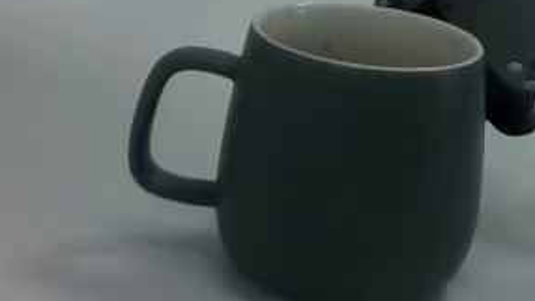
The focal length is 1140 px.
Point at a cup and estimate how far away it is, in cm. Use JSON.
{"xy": [352, 178], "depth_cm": 36.0}
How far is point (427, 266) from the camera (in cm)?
37.5
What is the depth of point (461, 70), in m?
0.36
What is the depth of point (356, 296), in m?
0.38
